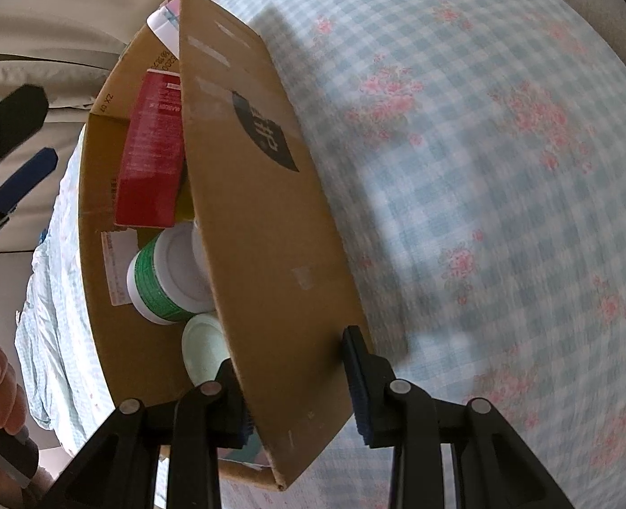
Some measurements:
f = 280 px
**Please identify which of point (373, 134) and point (157, 385) is nearest the camera.**
point (157, 385)

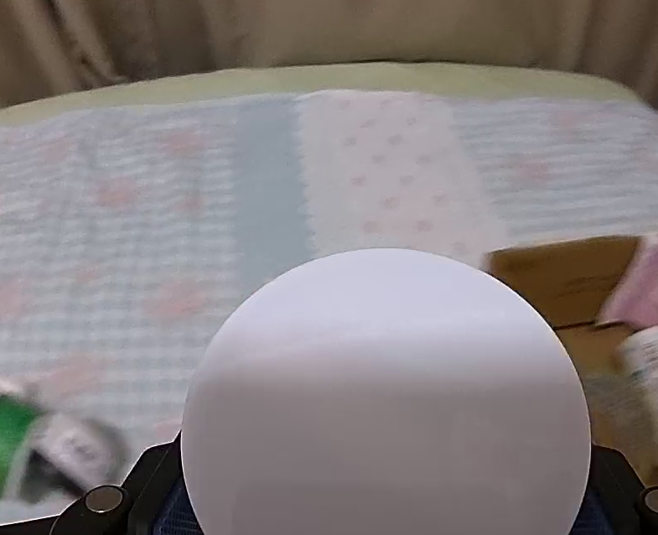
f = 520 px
**Please identify which of point (204, 170) and point (365, 20) is nearest the camera.**
point (204, 170)

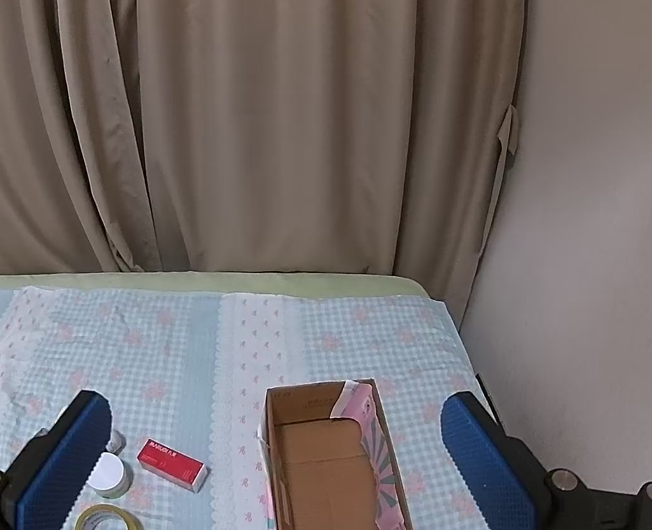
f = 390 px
**Please identify which of point (0, 63) and point (179, 467) is nearest the camera.**
point (179, 467)

